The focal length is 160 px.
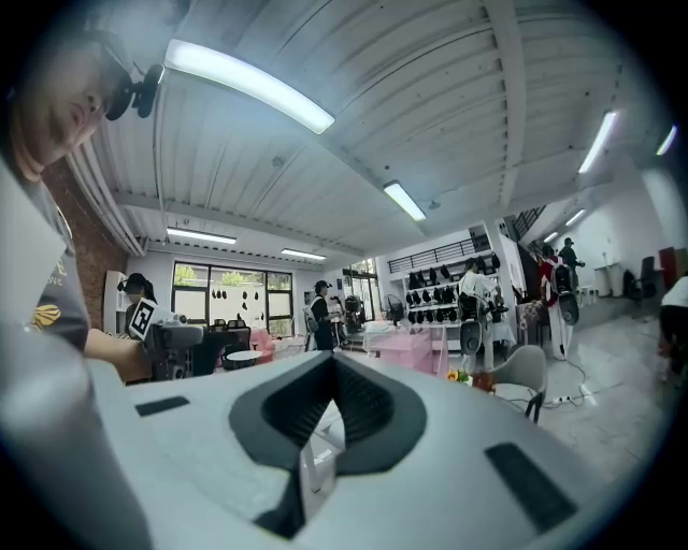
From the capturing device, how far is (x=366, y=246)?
4633mm

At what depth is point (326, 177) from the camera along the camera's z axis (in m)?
1.972

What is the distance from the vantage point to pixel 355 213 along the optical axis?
113.99 inches

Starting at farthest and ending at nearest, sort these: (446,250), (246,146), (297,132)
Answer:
(446,250), (246,146), (297,132)

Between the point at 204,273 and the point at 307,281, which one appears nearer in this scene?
the point at 204,273

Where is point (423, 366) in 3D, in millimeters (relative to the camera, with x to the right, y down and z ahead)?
(418, 451, 686)

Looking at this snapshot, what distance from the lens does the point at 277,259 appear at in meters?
4.972

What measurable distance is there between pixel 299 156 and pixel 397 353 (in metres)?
2.059

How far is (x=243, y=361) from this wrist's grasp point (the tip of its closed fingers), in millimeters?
2475

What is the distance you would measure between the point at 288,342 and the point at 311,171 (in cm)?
430.6

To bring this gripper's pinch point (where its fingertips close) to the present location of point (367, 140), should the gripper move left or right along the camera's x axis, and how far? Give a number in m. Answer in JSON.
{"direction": "right", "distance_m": 0.321}

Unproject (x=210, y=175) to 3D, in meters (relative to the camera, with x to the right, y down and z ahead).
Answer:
(-1.602, -1.253, 1.541)

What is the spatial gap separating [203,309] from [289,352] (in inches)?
100.86

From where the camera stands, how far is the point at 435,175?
76.89 inches

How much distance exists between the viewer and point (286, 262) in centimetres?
515.6

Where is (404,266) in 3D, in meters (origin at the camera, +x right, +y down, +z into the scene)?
(3.699, -0.458, 8.632)

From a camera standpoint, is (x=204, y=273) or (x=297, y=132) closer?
(x=297, y=132)

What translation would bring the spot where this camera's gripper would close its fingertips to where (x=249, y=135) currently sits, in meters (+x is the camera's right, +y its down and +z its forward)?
(-0.866, -1.439, 1.098)

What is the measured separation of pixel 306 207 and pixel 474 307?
2919mm

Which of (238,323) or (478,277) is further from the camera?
(238,323)

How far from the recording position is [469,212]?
291.4 centimetres

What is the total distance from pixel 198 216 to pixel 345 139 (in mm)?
2389

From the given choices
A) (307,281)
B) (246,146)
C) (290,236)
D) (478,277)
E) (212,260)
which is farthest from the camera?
(307,281)

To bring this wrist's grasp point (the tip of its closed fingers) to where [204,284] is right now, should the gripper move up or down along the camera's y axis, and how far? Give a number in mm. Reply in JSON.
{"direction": "down", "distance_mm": 181}

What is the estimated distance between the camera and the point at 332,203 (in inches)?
100.84

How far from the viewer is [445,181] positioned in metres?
2.052

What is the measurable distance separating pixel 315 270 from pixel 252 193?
12.762 feet
